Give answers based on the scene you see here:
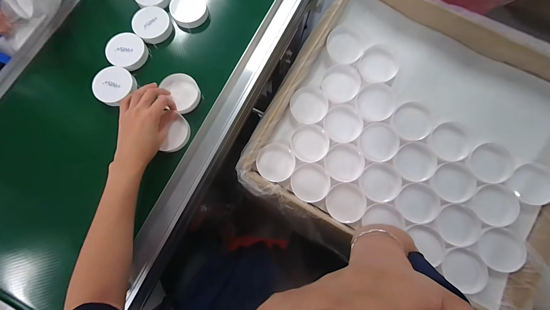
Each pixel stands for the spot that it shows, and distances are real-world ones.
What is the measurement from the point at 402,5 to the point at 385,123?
23.4cm

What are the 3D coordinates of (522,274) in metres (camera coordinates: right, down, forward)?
(0.432, 0.207, 0.413)

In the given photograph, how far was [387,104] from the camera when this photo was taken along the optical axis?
1.624 ft

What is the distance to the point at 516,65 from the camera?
45.0 cm

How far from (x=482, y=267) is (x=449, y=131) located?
0.26 metres

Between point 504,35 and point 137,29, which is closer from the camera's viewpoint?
point 504,35

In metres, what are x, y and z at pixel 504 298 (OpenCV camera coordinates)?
(0.404, 0.251, 0.417)

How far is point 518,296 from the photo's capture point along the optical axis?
0.40 m

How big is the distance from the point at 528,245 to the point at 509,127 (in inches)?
8.71

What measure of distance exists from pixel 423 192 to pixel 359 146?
15.0cm

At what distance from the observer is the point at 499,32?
41.3 cm

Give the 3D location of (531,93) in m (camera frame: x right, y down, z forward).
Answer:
(0.487, -0.116, 0.449)

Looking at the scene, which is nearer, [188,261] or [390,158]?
[390,158]

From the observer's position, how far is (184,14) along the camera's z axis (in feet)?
1.68

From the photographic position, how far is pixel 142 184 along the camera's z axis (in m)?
0.45

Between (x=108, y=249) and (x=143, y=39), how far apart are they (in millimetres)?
411

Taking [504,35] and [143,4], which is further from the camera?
[143,4]

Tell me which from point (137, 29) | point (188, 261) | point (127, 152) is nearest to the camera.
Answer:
point (127, 152)

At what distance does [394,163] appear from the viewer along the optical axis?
0.47m

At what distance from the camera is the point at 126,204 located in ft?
1.23

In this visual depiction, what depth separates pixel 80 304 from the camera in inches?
11.72

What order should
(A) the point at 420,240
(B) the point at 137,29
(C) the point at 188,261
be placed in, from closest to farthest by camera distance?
(A) the point at 420,240, (B) the point at 137,29, (C) the point at 188,261

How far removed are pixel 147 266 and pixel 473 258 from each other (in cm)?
58.8
